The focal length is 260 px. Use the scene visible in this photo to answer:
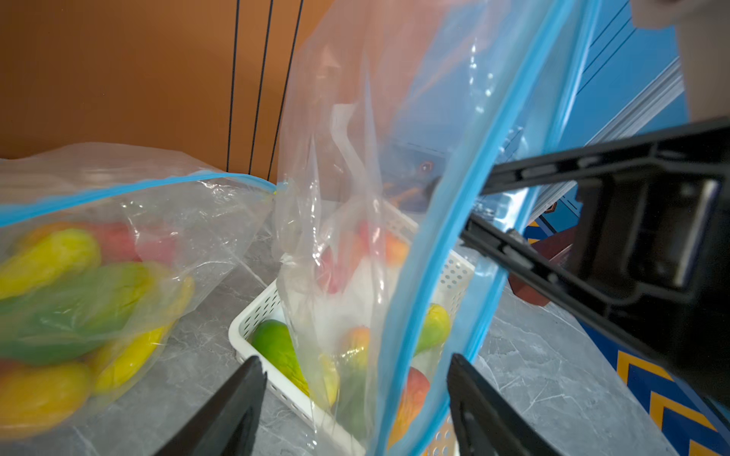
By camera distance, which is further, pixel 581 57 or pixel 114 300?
pixel 114 300

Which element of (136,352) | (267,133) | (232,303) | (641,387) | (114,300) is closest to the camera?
(114,300)

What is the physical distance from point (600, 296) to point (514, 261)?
0.081ft

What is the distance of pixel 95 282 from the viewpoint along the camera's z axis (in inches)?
7.86

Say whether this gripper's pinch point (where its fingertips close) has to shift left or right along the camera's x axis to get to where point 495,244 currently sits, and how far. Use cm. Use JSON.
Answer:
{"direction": "right", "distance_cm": 5.1}

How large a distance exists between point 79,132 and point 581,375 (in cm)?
96.2

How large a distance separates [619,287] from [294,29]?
416mm

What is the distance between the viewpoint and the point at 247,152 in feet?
1.509

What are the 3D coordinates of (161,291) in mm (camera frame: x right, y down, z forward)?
(-173, 56, 226)

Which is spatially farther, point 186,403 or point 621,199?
point 186,403

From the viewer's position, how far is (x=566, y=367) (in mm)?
513

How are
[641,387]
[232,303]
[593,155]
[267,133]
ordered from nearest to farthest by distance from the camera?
[593,155], [232,303], [267,133], [641,387]

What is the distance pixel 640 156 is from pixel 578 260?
37 millimetres

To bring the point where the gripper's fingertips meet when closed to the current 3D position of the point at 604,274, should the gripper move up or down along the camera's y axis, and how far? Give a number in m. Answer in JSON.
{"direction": "up", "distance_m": 0.035}

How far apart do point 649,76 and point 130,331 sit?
987 millimetres

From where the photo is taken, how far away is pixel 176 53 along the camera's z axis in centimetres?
33.5

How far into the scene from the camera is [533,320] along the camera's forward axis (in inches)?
22.39

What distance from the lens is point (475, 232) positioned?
0.314ft

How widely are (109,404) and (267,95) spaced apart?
15.54 inches

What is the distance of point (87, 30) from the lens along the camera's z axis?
0.982 ft

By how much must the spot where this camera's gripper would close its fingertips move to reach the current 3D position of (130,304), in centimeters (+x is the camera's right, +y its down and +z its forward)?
(-18.3, 1.1, 11.1)

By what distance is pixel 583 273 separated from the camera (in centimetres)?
9.3

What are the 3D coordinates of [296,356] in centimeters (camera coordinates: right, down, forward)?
(-6.8, 13.8, 28.4)

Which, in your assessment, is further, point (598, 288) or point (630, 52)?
point (630, 52)

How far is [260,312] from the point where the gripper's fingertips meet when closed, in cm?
23.2

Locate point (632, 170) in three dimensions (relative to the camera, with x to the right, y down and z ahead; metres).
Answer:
(0.085, -0.015, 0.078)

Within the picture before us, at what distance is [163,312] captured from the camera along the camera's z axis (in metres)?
0.227
